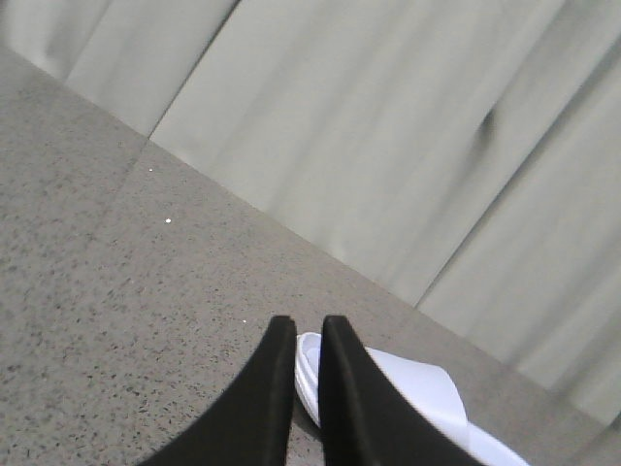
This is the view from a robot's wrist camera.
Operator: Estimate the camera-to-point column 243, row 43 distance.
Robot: 58.0 cm
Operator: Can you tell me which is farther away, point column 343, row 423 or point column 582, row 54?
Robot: point column 582, row 54
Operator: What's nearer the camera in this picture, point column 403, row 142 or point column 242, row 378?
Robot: point column 242, row 378
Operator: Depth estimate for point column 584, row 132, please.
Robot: 63.1 cm
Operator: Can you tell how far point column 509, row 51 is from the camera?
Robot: 59.9 cm
